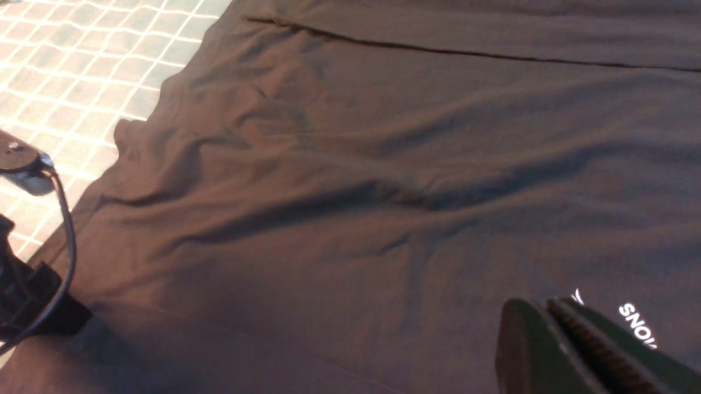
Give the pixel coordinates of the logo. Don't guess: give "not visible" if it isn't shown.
(638, 323)

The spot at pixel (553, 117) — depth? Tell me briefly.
I'd estimate 407 mm.

